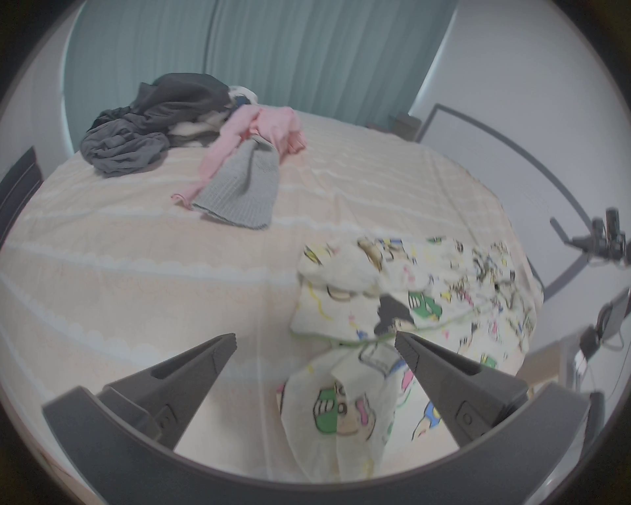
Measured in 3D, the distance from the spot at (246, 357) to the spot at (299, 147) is 16.0 in.
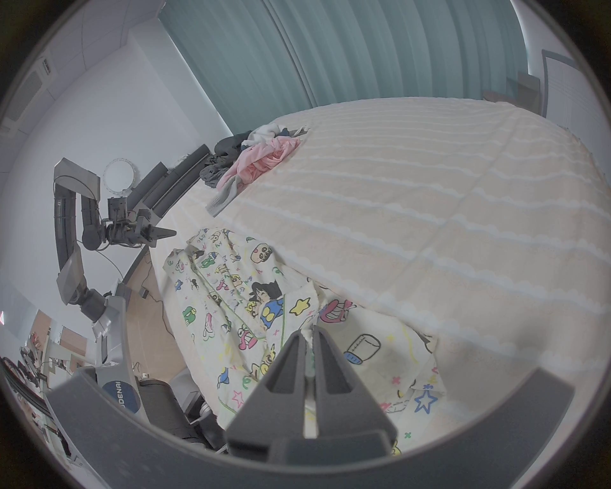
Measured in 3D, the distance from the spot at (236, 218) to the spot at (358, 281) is 14.3 in.
